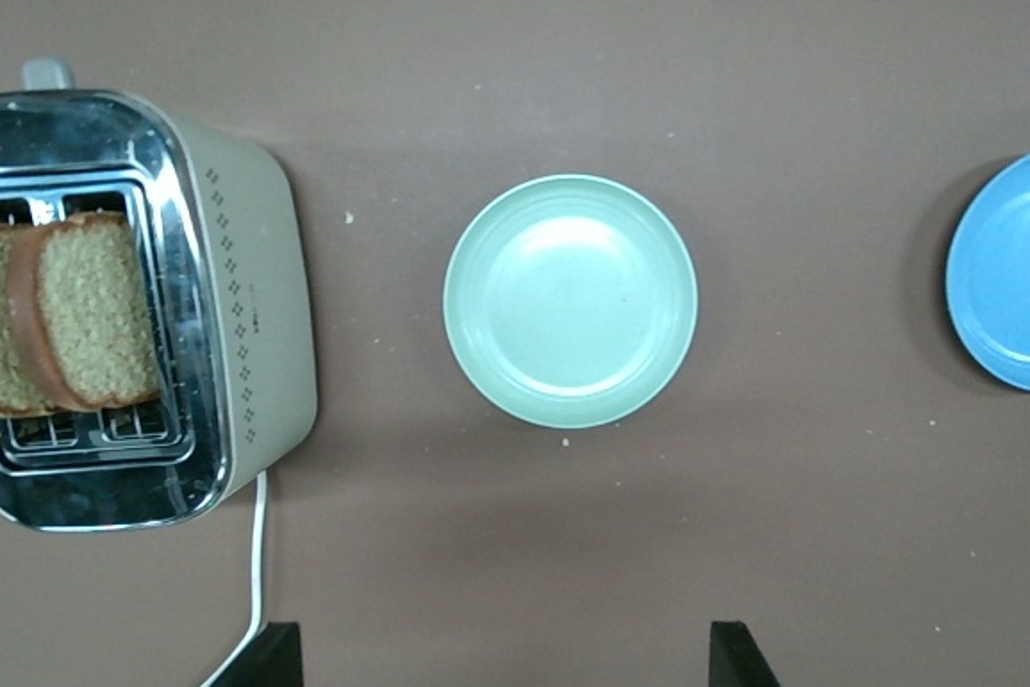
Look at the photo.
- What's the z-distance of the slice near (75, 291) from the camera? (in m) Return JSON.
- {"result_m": 0.360}
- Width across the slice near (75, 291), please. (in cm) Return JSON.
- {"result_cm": 6.7}
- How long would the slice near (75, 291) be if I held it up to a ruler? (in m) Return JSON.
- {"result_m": 0.098}
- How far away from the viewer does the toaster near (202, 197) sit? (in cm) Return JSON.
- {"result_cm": 39.2}
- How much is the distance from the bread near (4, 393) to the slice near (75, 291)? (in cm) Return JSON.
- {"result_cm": 7.4}
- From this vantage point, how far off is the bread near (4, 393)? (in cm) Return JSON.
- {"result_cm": 37.4}
